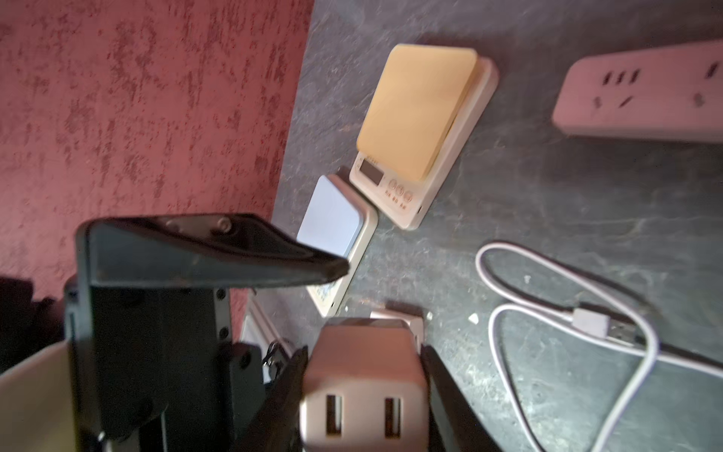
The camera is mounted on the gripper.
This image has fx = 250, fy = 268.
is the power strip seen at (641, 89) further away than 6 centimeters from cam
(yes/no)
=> yes
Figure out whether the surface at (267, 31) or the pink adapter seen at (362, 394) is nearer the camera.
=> the pink adapter seen at (362, 394)
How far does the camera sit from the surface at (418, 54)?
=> 27.9 centimeters
